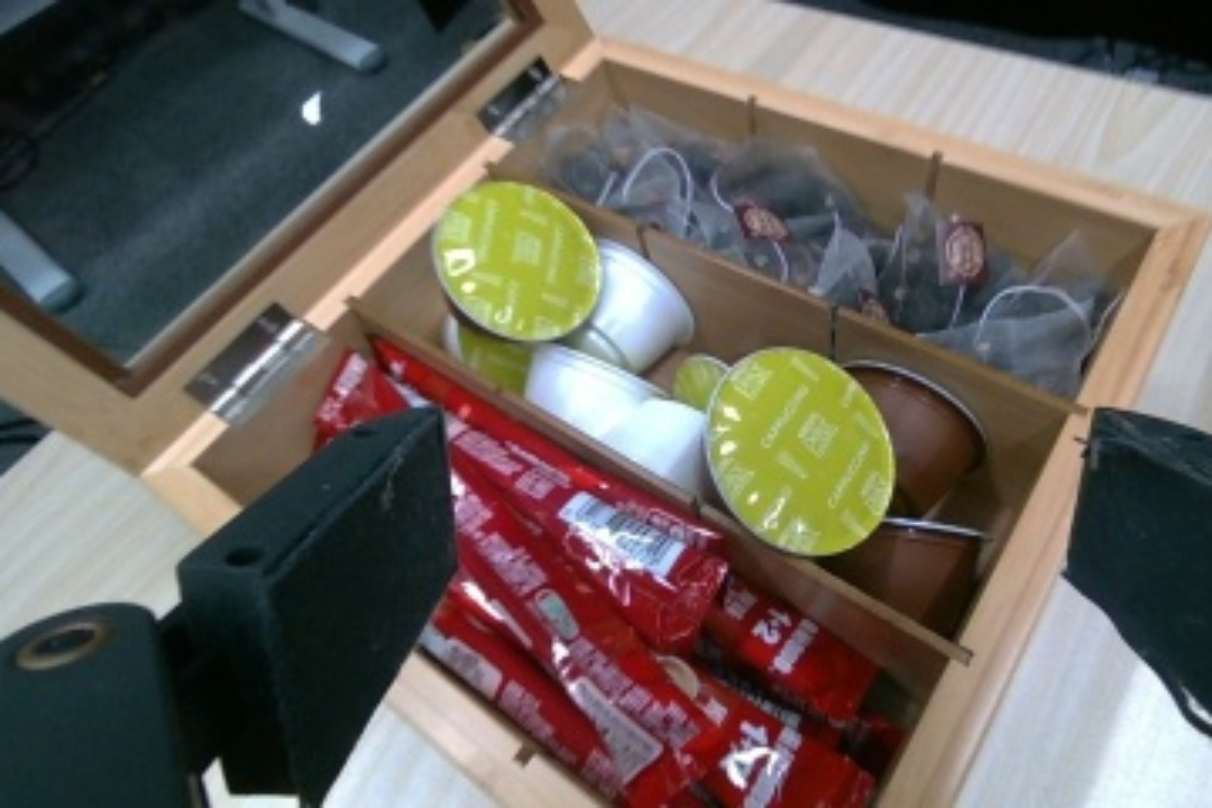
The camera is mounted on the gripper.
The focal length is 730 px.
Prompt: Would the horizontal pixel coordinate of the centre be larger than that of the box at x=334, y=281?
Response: yes

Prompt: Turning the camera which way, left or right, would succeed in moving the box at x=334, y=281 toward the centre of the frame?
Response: left

